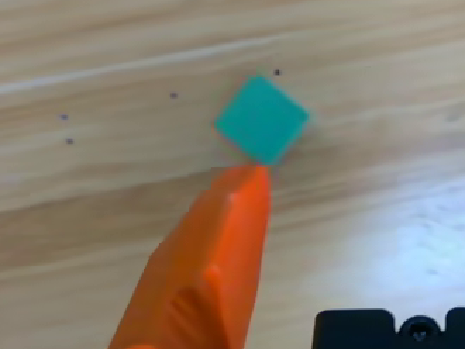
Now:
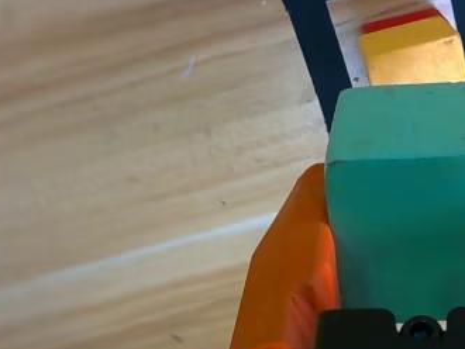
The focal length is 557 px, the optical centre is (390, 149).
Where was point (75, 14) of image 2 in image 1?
[425, 133]
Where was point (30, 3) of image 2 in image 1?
[396, 122]
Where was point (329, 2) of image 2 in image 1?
out of view
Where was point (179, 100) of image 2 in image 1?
out of view
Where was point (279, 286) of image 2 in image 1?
on the gripper
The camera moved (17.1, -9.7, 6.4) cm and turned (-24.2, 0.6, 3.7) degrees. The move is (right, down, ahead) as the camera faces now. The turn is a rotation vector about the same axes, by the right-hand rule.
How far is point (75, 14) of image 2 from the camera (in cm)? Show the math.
Same point in image 1: (425, 133)
Lens distortion: small
Without the rotation = (425, 133) rotated by (24.2, -0.6, -3.7) degrees = (413, -123)
Parallax in x = 413 - 75 = 338 px
Pixels from centre = 413 - 390 = 23 px
Depth = (focal length × move right - pixels from centre × move ahead) / parallax = (557 × 17.1 - 23 × 6.4) / 338 = (9524.7 - 147.2) / 338 = 9377.5 / 338 = 27.7 cm
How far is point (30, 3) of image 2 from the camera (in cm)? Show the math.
Same point in image 1: (396, 122)
Lens distortion: too large to triangulate
Depth by eye ≈ 26.8 cm
